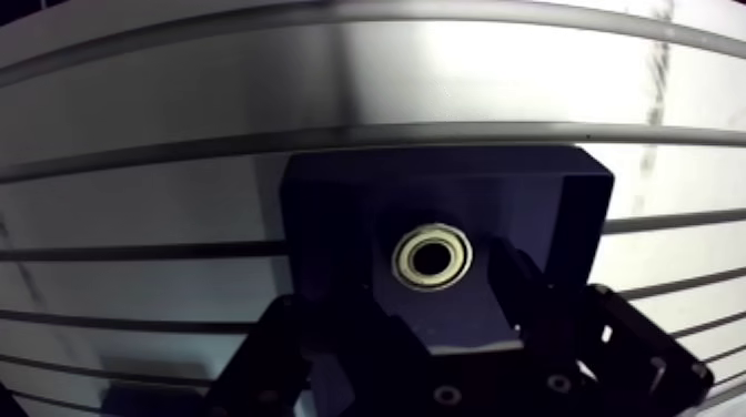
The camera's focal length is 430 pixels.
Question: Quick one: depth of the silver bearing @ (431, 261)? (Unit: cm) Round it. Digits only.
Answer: 18

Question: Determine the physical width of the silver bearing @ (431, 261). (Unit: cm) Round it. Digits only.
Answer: 3

